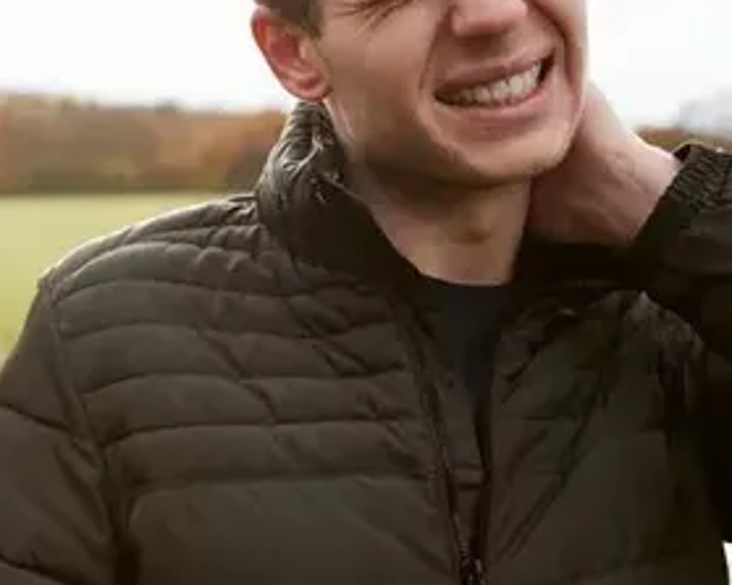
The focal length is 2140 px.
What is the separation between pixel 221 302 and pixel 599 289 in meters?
0.29

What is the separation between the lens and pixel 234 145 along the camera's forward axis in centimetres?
903

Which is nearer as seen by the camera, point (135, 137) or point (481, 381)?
point (481, 381)

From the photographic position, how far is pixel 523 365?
1.53m

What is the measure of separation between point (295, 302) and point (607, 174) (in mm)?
255

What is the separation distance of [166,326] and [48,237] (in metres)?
8.58

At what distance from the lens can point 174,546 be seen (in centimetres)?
142

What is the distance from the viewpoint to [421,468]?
4.82ft

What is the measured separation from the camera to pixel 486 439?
59.2 inches

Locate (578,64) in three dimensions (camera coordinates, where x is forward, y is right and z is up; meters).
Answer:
(1.55, 0.15, 0.16)

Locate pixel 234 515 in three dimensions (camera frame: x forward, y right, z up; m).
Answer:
(1.43, -0.09, -0.15)

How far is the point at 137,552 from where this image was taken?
143 cm

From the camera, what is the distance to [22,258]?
10061 mm

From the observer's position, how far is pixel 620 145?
1.59 m

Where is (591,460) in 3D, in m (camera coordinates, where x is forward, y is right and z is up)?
(1.52, 0.16, -0.12)

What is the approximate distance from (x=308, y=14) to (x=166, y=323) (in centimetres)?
25

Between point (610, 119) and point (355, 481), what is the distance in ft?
1.14

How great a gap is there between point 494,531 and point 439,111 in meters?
0.30

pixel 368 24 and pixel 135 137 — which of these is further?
pixel 135 137

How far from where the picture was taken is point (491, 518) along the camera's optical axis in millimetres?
1476
